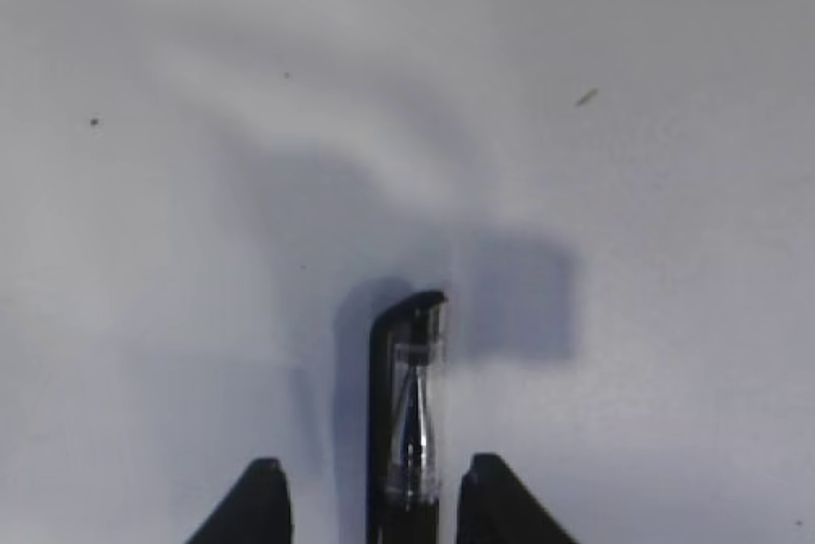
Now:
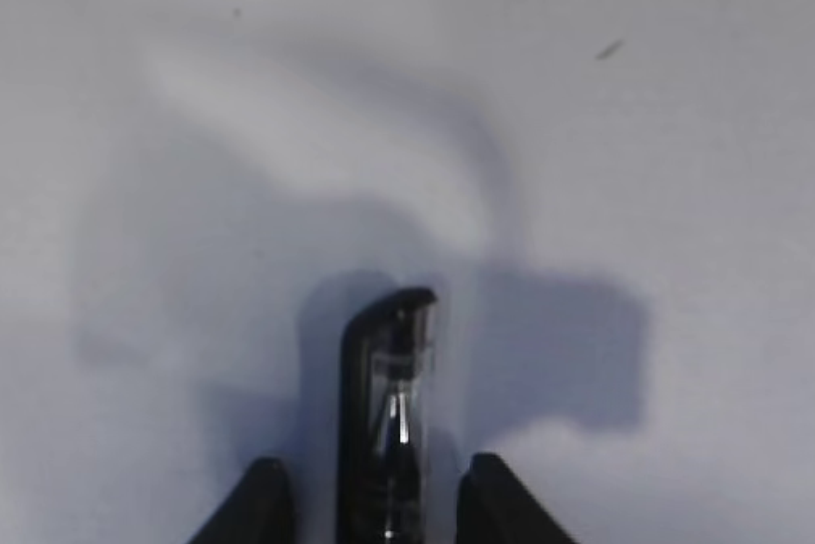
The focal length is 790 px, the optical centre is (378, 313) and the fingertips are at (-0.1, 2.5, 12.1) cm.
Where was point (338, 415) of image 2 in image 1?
[367, 396]
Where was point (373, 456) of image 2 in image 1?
[396, 429]
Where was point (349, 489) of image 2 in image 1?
[376, 457]
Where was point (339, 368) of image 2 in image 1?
[368, 357]
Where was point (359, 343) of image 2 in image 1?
[384, 336]
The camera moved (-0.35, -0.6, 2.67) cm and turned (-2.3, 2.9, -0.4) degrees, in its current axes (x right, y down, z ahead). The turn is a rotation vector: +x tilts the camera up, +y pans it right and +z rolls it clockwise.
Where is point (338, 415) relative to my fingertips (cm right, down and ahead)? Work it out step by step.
Same point in image 1: (367, 396)
Lens distortion: small
Without the rotation = (367, 396) rotated by (2.3, -2.9, 0.4) degrees = (327, 364)
Shift in y = 364 - 415 = -51 px
Pixels from centre = 364 - 313 = 51 px
Depth = (focal length × move down - pixels from centre × move ahead) / shift = (790 × (-0.6) - 51 × 2.67) / (-51) = (-474 - 136.17) / (-51) = -610.17 / (-51) = 12.0 cm
Right of the camera = (x - centre x) × depth / focal length = (338 - 378) × 12.0 / 790 = -0.6 cm
Down from the camera = (y - centre y) × depth / focal length = (415 - 313) × 12.0 / 790 = 1.5 cm
Offset = (right, down, depth) - fingertips = (-0.6, 1.5, 12.0) - (-0.1, 2.5, 12.1) = (-0.5, -1.0, -0.1) cm
If I closed now, would that point be between the fingertips? yes
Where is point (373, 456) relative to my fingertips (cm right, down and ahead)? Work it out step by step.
Same point in image 1: (396, 429)
Lens distortion: small
Without the rotation = (396, 429) rotated by (2.3, -2.9, 0.4) degrees = (355, 397)
Shift in y = 397 - 456 = -59 px
Pixels from centre = 397 - 313 = 84 px
Depth = (focal length × move down - pixels from centre × move ahead) / shift = (790 × (-0.6) - 84 × 2.67) / (-59) = (-474 - 224.28) / (-59) = -698.28 / (-59) = 11.8 cm
Right of the camera = (x - centre x) × depth / focal length = (373 - 378) × 11.8 / 790 = -0.1 cm
Down from the camera = (y - centre y) × depth / focal length = (456 - 313) × 11.8 / 790 = 2.1 cm
Offset = (right, down, depth) - fingertips = (-0.1, 2.1, 11.8) - (-0.1, 2.5, 12.1) = (0.0, -0.4, -0.3) cm
If I closed now, would that point be between the fingertips? yes
